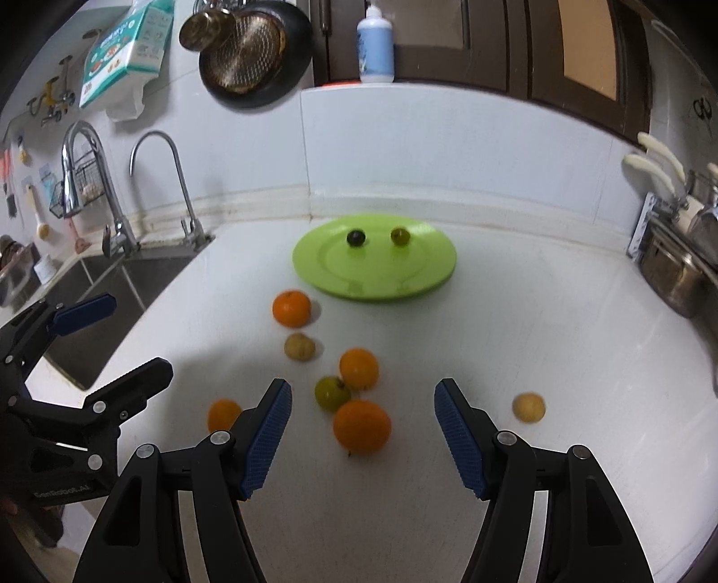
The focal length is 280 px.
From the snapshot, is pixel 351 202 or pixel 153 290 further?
pixel 351 202

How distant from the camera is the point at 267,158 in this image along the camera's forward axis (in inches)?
17.41

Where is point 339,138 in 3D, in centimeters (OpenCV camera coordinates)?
(-4.1, -29.0, 40.8)

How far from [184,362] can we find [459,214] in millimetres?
476

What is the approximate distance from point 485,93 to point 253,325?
0.487 m

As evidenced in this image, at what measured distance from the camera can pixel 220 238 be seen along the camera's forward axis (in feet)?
1.542

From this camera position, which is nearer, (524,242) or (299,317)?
(299,317)

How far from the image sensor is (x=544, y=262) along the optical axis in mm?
371

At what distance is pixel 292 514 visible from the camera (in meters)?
0.147

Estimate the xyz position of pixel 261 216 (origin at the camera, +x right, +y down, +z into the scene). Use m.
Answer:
(-0.205, -0.186, 0.512)

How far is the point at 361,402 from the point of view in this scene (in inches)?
7.27

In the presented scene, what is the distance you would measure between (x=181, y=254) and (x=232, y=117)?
0.291 meters

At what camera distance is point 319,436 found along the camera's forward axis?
19.5 cm

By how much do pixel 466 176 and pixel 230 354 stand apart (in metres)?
0.449

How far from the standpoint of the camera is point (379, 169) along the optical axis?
0.438m

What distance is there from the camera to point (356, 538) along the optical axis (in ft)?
0.440

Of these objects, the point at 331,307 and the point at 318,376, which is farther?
the point at 331,307
